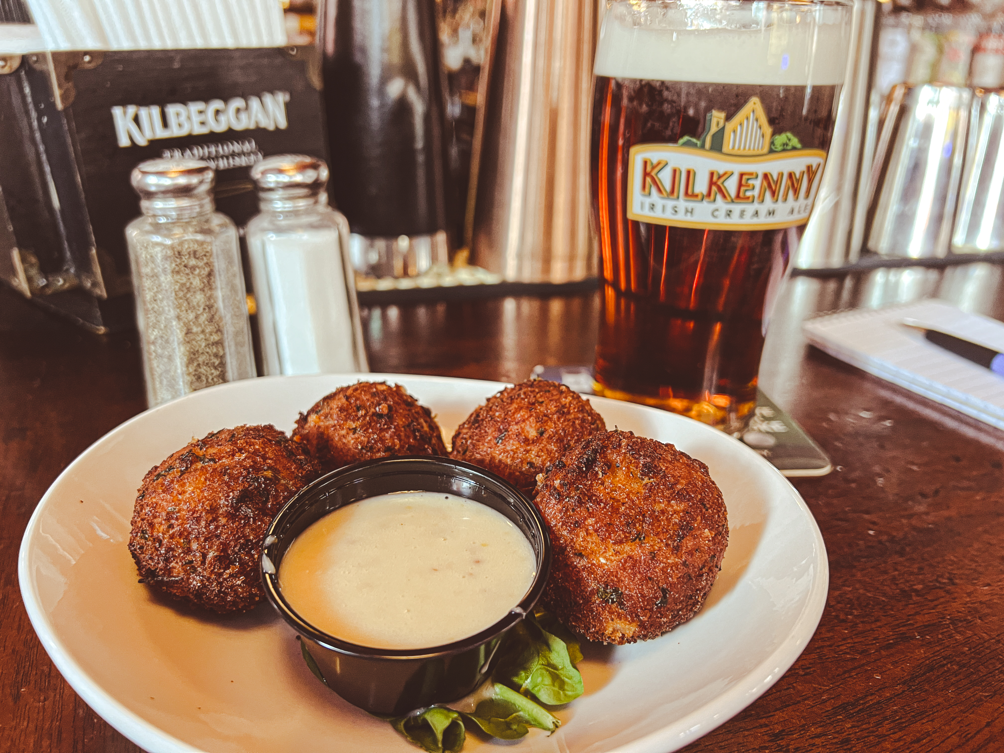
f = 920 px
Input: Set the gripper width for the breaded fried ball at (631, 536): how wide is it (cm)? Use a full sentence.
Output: To fit around the breaded fried ball at (631, 536), the fingers should spread 5.2cm.
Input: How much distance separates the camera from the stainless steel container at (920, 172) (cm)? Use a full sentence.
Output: From where the picture was taken, the stainless steel container at (920, 172) is about 53.1cm away.
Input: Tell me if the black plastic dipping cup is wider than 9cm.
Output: No.
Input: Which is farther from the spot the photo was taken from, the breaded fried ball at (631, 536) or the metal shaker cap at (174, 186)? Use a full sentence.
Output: Between the breaded fried ball at (631, 536) and the metal shaker cap at (174, 186), the greater distance from the camera belongs to the metal shaker cap.
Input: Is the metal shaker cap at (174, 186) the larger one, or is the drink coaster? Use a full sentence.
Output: Between the metal shaker cap at (174, 186) and the drink coaster, the one that would be longer end to end is the drink coaster.
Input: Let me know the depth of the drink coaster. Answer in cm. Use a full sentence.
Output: Relative to the camera, the drink coaster sits at a depth of 32.1cm.
